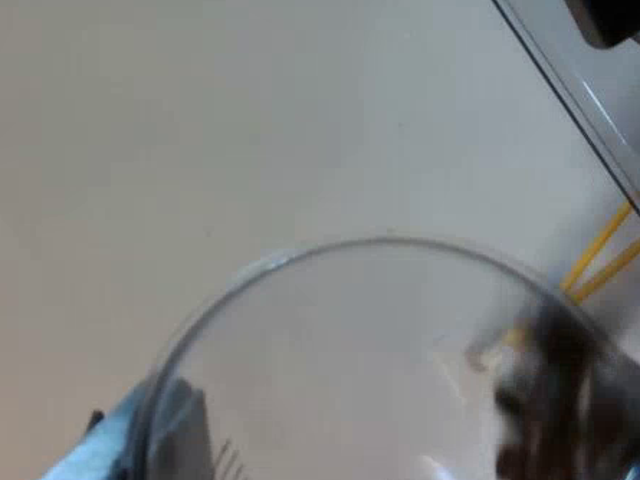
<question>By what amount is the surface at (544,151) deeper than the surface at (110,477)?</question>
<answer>approx. 0.738 m</answer>
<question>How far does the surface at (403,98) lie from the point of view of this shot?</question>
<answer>approx. 0.781 m</answer>
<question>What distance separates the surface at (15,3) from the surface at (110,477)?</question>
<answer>approx. 0.639 m</answer>
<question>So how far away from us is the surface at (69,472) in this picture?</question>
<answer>approx. 0.091 m</answer>
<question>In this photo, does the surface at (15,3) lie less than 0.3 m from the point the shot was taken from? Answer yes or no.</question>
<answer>no</answer>
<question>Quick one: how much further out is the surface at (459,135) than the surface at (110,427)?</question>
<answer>approx. 0.704 m</answer>
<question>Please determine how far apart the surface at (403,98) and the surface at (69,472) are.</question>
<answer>approx. 0.713 m</answer>
